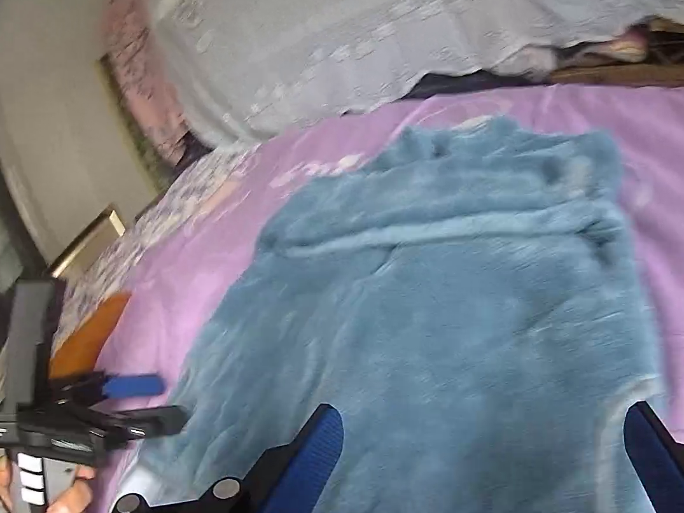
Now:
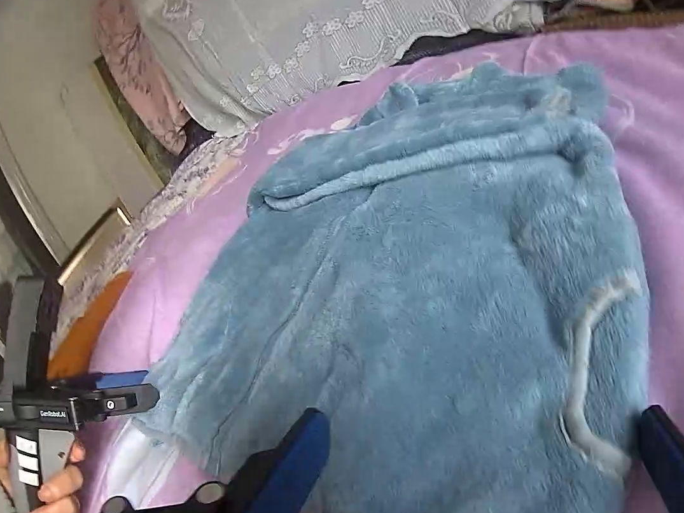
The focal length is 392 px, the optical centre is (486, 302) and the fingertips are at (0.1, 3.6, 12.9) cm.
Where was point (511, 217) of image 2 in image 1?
[535, 303]
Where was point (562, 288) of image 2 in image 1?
[588, 384]
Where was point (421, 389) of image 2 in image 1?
[449, 471]
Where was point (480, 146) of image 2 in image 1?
[504, 220]
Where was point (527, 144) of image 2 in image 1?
[551, 223]
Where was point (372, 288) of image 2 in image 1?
[395, 362]
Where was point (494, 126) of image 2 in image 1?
[518, 201]
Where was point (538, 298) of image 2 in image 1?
[564, 392]
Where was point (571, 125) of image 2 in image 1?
[596, 209]
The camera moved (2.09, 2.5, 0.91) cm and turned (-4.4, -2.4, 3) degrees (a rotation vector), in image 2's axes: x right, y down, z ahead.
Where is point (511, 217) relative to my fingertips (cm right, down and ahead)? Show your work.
Same point in image 1: (535, 303)
Lens distortion: small
Without the rotation = (535, 303) rotated by (4.4, 2.4, -3) degrees = (551, 270)
Parallax in y = 270 - 217 = 53 px
Pixels from centre = 270 - 302 = -32 px
Depth = (focal length × move down - pixels from centre × move ahead) / parallax = (392 × 2.5 - (-32) × 0.91) / 53 = (980 - (-29.12)) / 53 = 1009.12 / 53 = 19.0 cm
Right of the camera = (x - centre x) × depth / focal length = (511 - 486) × 19.0 / 392 = 1.2 cm
Down from the camera = (y - centre y) × depth / focal length = (217 - 302) × 19.0 / 392 = -4.1 cm
From the fingertips = (right, down, depth) - fingertips = (1.2, -4.1, 19.0) - (0.1, 3.6, 12.9) = (1.1, -7.7, 6.1) cm
Between the fingers? no
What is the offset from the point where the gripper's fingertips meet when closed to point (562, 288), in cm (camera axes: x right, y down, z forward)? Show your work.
Same point in image 1: (588, 384)
Lens distortion: small
Without the rotation = (588, 384) rotated by (4.4, 2.4, -3) degrees = (608, 348)
Parallax in y = 348 - 288 = 60 px
Pixels from centre = 348 - 302 = 46 px
Depth = (focal length × move down - pixels from centre × move ahead) / parallax = (392 × 2.5 - 46 × 0.91) / 60 = (980 - 41.86) / 60 = 938.14 / 60 = 15.6 cm
Right of the camera = (x - centre x) × depth / focal length = (562 - 486) × 15.6 / 392 = 3.0 cm
Down from the camera = (y - centre y) × depth / focal length = (288 - 302) × 15.6 / 392 = -0.6 cm
From the fingertips = (right, down, depth) - fingertips = (3.0, -0.6, 15.6) - (0.1, 3.6, 12.9) = (2.9, -4.2, 2.7) cm
Between the fingers? no
